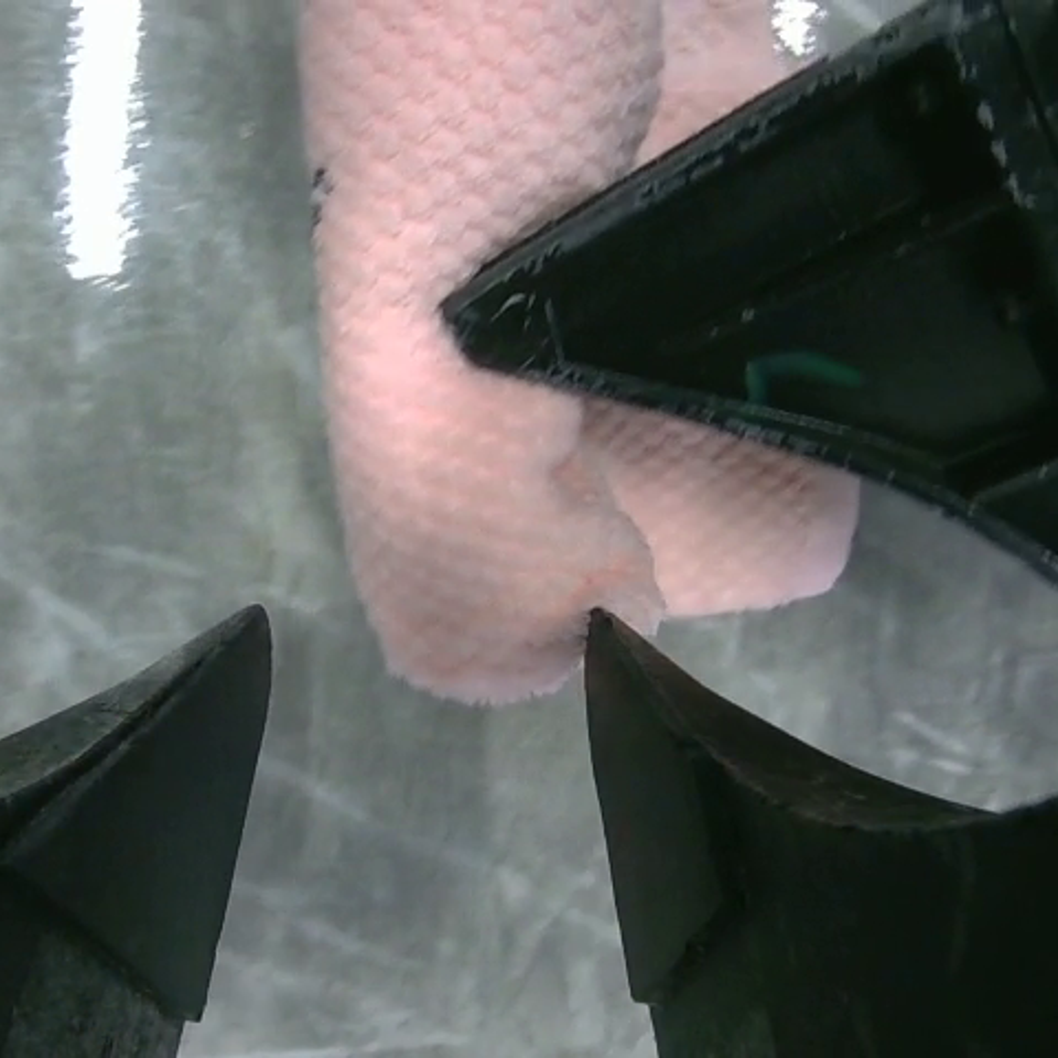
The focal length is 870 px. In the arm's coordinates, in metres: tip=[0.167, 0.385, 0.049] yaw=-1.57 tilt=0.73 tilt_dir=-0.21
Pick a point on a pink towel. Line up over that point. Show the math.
Pink towel: at (512, 505)
Spot straight below the gripper: (416, 618)
Gap right in the image ≈ 0.015 m
Gap up in the image ≈ 0.022 m
Image right, in the arm's axes = (cos(yaw), sin(yaw)) = (cos(-1.57), sin(-1.57)) = (0.001, -1.000)
Image up, in the arm's axes = (-sin(yaw), cos(yaw)) = (1.000, 0.001)
Move = gap right × image right + gap up × image up = 0.015 × (0.001, -1.000) + 0.022 × (1.000, 0.001) = (0.022, -0.015) m
Target = tip + move = (0.167, 0.385) + (0.022, -0.015) = (0.189, 0.370) m
Distance to move = √(0.022² + (-0.015)²) = 0.027 m
Already lined up (within 0.02 m)? 0.027 ≥ 0.02, so no
